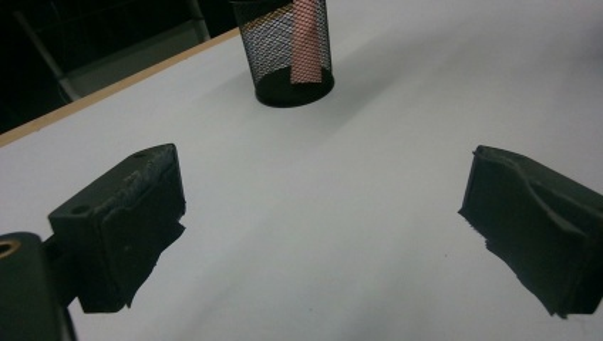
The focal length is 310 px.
Input: Checking: how far is the spot at pixel (580, 24) from my camera right now, in mm? Roughly is fine.
Output: 338 mm
Input: Compare the depth of the spot at pixel (323, 49) and the spot at pixel (123, 40); which is closer to the camera?
Output: The spot at pixel (323, 49)
Input: What is the distance between the camera and the cup, in mm? Roughly is fine.
Output: 271 mm
